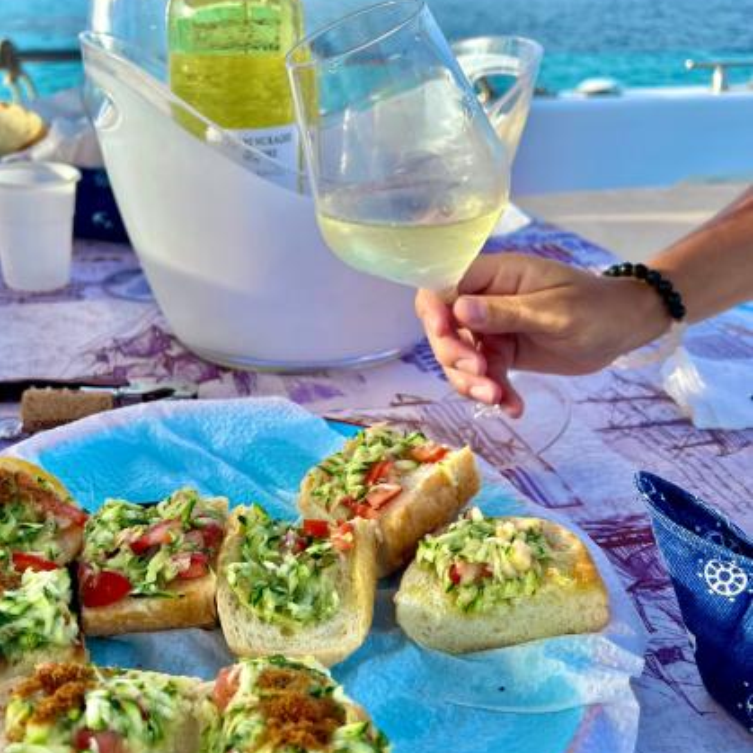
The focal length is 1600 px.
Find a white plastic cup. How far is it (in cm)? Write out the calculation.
Pixel: (33, 221)
Opposite edges: (24, 162), (40, 290)
Apparent span = √((40 - 24)² + (290 - 162)²) = 129 px
True span ≈ 8.9 cm
Depth = focal length · true span / apparent span = 1600 · 8.9 / 129 = 110.4 cm
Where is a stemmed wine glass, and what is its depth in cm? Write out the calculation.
Pixel: (396, 144)
Opposite edges: (353, 15), (442, 288)
Apparent span = √((442 - 353)² + (288 - 15)²) = 287 px
True span ≈ 13.6 cm
Depth = focal length · true span / apparent span = 1600 · 13.6 / 287 = 75.8 cm
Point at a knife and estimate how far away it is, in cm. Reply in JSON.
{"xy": [88, 385], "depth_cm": 90.8}
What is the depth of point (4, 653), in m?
0.661
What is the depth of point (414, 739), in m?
0.638
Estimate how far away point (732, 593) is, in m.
0.630
